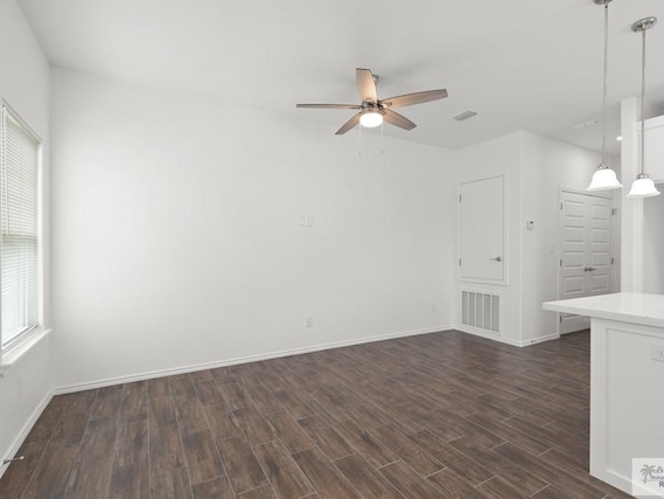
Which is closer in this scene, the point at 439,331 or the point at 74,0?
the point at 74,0

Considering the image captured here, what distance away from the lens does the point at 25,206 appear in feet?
8.84

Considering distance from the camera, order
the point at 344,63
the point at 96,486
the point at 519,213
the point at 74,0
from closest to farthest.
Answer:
the point at 96,486 → the point at 74,0 → the point at 344,63 → the point at 519,213

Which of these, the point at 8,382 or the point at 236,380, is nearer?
the point at 8,382

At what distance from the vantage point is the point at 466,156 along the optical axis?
527cm

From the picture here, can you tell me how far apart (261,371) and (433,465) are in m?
2.15

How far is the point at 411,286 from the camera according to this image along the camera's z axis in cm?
509

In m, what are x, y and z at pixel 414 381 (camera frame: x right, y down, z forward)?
(0.84, 1.32, 3.34)

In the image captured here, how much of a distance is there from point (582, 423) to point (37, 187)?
4724 mm

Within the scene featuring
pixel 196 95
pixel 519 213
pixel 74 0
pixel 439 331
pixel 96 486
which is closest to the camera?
pixel 96 486

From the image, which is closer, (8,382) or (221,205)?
(8,382)

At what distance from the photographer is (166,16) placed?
2.45m

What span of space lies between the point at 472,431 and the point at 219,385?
7.56ft

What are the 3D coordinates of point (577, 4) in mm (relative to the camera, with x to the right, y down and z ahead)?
(1642, -1639, 2185)

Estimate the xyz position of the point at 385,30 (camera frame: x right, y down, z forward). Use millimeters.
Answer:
(410, -1647, 2526)

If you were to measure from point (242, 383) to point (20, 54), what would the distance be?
10.2ft

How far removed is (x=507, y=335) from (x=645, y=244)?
193cm

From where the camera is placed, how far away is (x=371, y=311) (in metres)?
4.75

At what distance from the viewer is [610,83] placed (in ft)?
10.4

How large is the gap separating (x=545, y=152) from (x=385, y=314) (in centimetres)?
327

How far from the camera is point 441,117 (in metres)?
4.13

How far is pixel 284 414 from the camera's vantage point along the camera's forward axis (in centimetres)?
274

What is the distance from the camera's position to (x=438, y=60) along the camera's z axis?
288cm
